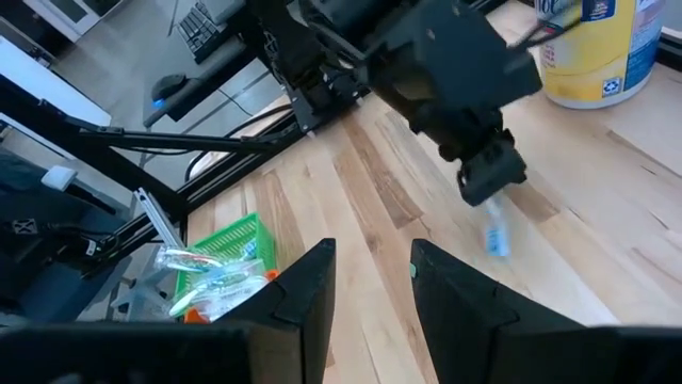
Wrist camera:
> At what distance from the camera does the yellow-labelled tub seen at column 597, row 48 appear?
13.4 inches.
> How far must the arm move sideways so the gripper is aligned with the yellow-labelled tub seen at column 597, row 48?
Right 9.6 inches.
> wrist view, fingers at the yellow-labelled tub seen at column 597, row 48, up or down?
Up.
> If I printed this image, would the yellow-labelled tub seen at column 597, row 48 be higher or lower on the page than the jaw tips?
Higher.
